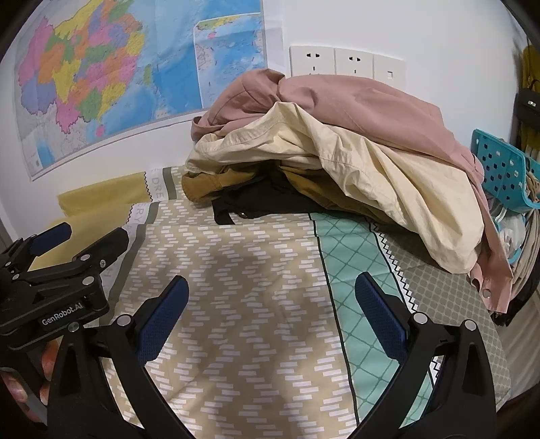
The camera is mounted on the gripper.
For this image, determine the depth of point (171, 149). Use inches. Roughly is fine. The camera is 16 inches from point (171, 149).
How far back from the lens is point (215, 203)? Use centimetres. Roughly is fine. 34 centimetres or so.
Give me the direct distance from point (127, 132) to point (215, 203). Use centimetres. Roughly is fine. Roughly 29 centimetres.
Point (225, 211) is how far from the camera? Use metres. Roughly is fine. Close to 0.33 metres.
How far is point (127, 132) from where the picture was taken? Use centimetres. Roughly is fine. Approximately 36 centimetres.
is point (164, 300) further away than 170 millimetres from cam No
